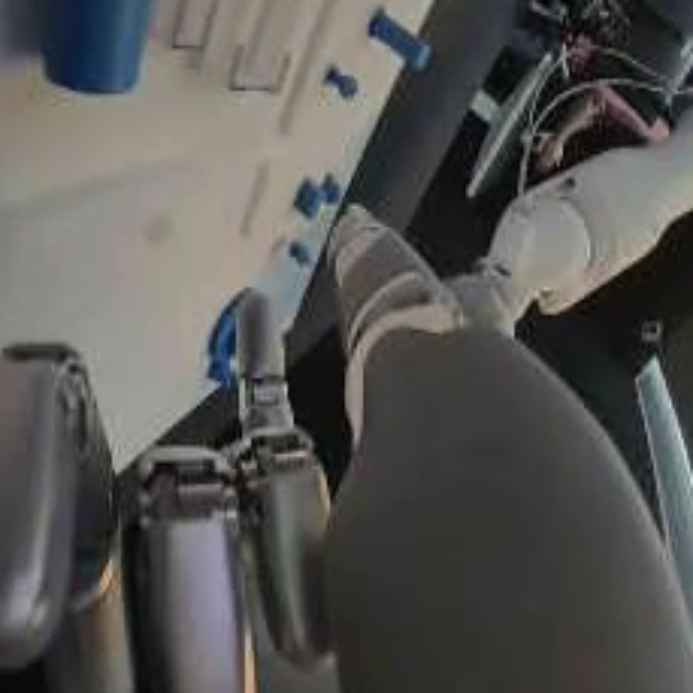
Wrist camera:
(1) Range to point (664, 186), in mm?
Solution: 375 millimetres
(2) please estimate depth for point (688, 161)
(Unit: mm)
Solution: 371 millimetres
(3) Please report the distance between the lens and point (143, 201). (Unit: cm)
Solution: 18.9 centimetres
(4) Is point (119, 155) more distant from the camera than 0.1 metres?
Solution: Yes
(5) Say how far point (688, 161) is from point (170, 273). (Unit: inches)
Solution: 21.8 inches
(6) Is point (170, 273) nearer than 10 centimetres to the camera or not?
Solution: No
